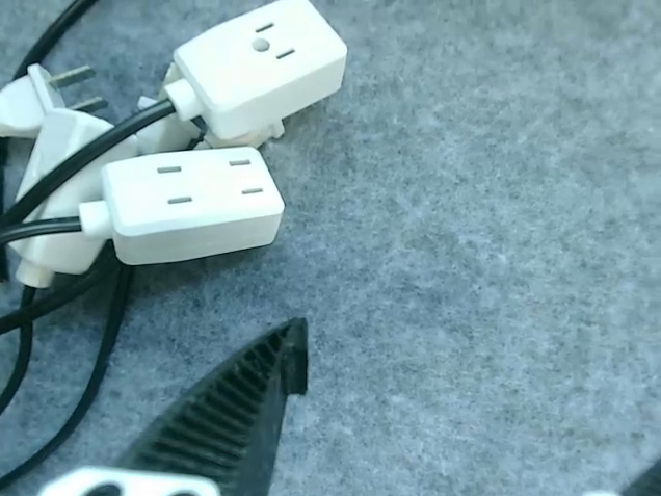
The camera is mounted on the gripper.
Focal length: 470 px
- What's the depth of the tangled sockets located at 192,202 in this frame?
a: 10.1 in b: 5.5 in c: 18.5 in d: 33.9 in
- b
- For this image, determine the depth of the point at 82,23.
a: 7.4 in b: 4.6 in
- a
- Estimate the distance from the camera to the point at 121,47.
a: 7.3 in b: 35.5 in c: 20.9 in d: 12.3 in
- a
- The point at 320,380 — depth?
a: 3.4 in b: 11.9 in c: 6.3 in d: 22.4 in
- c
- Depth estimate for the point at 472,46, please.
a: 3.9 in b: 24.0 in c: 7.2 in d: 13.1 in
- c
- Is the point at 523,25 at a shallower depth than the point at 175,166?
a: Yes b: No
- b
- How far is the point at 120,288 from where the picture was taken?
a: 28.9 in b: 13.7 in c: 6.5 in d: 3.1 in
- c
